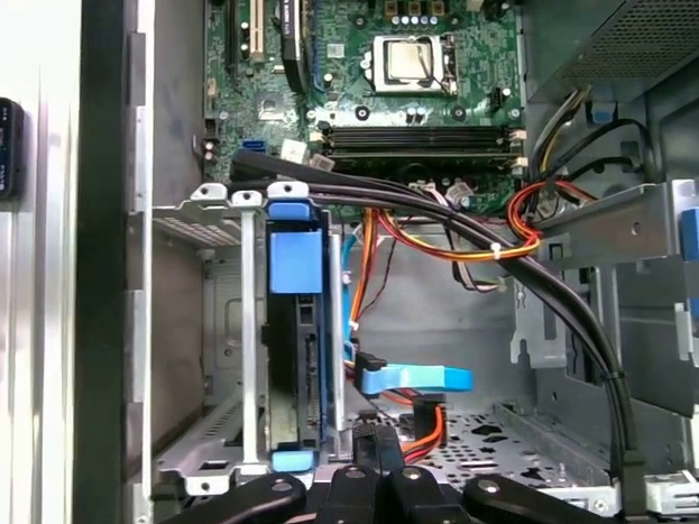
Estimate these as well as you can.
<question>Need the farther of the disk seen at x=295, y=342 and pixel x=31, y=82 from the camera.</question>
<answer>I'd go with pixel x=31, y=82.</answer>
<question>Need the farther of pixel x=128, y=374 and pixel x=189, y=143 from the camera.</question>
<answer>I'd go with pixel x=189, y=143.</answer>
<question>Need the farther of pixel x=529, y=25 and pixel x=259, y=434 from the camera.</question>
<answer>I'd go with pixel x=529, y=25.</answer>
